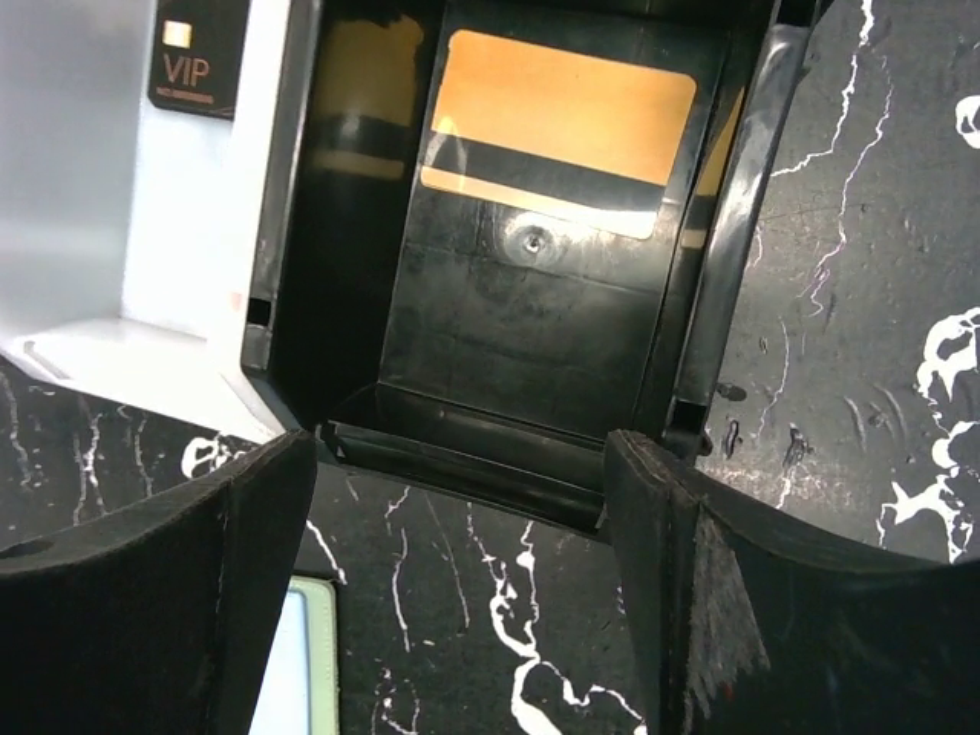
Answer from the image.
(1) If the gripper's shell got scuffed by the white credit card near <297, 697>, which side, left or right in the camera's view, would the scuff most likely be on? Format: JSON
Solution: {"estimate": "left"}
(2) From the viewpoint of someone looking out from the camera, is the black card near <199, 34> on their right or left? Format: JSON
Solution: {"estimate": "left"}
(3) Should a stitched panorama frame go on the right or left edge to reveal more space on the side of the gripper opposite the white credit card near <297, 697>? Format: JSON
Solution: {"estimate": "right"}
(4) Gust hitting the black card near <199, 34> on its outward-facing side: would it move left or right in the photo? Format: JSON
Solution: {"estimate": "right"}
